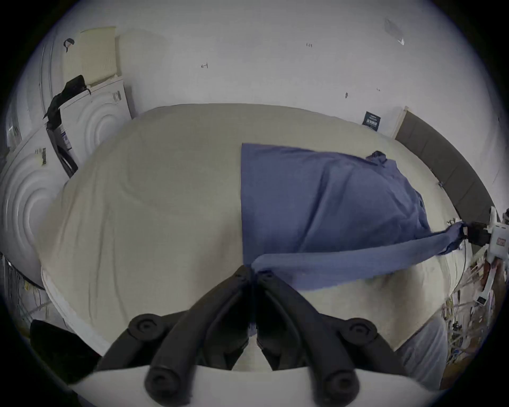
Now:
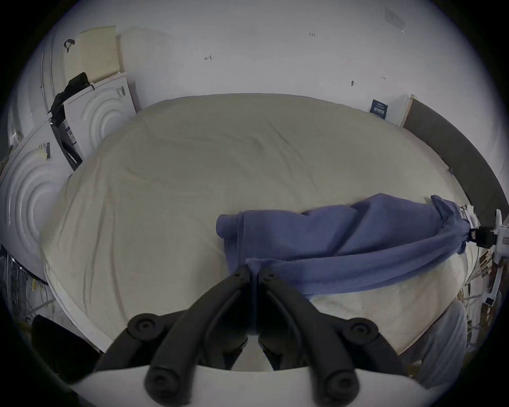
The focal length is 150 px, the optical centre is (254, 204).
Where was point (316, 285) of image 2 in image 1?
hidden
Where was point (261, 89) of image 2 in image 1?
[256, 100]
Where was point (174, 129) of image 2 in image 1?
[169, 145]
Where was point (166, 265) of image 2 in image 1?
[167, 285]
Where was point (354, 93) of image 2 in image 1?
[347, 105]
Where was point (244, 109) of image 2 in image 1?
[238, 125]
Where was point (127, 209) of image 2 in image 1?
[127, 230]
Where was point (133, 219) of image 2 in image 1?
[133, 240]
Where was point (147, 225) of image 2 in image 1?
[147, 247]
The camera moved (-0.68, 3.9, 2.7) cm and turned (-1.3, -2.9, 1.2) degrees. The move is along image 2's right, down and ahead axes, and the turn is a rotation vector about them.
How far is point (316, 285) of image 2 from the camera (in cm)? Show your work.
Same point in image 1: hidden, so can't triangulate
Depth ~ 12.8 cm
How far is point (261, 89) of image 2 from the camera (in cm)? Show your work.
Same point in image 1: (256, 100)
Lens distortion: too large to triangulate
Depth ~ 79.9 cm
